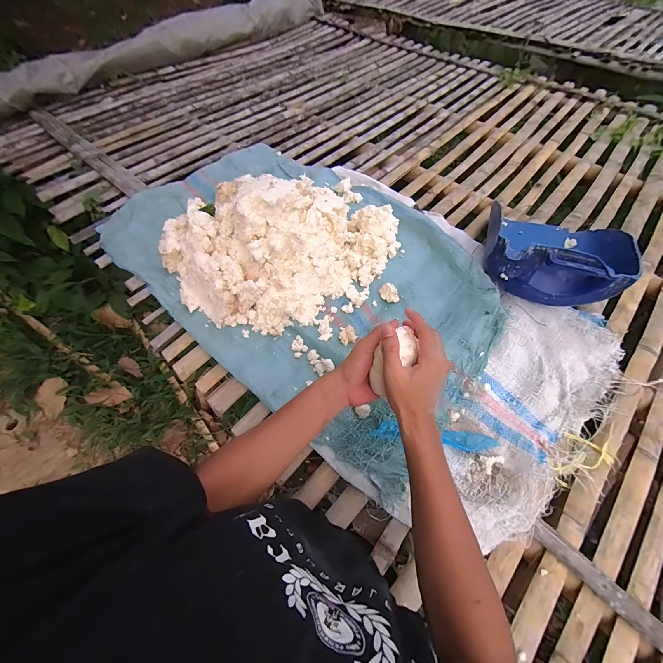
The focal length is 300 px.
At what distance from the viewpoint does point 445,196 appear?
0.95 meters

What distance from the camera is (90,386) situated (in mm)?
1441

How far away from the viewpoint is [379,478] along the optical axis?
20.47 inches

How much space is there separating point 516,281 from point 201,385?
74.1 centimetres

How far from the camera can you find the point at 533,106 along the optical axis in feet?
3.95

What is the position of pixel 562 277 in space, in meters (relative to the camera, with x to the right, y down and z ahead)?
(0.491, -0.114, 0.630)

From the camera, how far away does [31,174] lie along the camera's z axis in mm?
995

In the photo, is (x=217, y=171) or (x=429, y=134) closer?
(x=217, y=171)

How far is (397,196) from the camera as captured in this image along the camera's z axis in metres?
0.93

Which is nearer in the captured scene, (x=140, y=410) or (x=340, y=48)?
(x=140, y=410)

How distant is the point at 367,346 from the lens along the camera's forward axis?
1.376 feet

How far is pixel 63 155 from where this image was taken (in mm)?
1051

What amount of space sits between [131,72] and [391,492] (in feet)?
6.32

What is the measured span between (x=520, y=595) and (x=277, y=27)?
7.993 feet

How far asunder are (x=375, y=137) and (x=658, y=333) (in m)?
1.05

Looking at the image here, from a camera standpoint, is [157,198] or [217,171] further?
[217,171]

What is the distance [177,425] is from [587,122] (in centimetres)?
212.5

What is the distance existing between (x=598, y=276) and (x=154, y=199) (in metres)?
1.09

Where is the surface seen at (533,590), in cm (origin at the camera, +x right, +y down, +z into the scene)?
(31.4, 40.2, 46.1)

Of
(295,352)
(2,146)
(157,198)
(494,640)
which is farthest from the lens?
(2,146)

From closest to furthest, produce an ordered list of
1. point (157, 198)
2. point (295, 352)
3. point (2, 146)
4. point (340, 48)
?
point (295, 352) → point (157, 198) → point (2, 146) → point (340, 48)

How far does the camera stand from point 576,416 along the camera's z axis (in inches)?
22.56

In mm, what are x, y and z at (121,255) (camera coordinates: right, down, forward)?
(-569, -208, 805)
